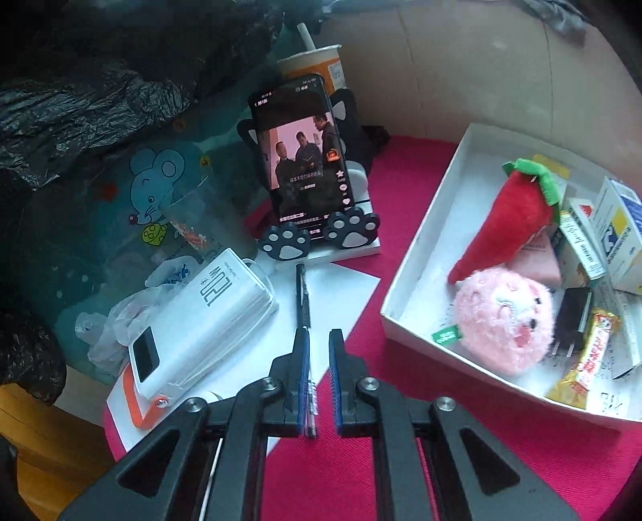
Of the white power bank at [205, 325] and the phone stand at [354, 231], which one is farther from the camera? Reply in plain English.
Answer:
Between the phone stand at [354, 231] and the white power bank at [205, 325], the greater distance from the camera belongs to the phone stand.
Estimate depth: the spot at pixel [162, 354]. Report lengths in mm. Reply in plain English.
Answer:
The spot at pixel [162, 354] sits 166 mm from the camera.
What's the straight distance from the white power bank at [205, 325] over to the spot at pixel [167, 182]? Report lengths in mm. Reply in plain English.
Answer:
The 3D distance between the white power bank at [205, 325] and the spot at pixel [167, 182] comes to 161 mm.
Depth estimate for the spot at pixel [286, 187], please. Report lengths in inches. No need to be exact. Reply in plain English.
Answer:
The distance from the camera to the spot at pixel [286, 187] is 8 in.
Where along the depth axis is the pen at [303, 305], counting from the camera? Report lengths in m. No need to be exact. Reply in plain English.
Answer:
The range from the camera to the pen at [303, 305] is 0.20 m.
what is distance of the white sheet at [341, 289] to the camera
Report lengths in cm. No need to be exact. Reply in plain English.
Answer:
The camera is separated from the white sheet at [341, 289] by 20 cm.
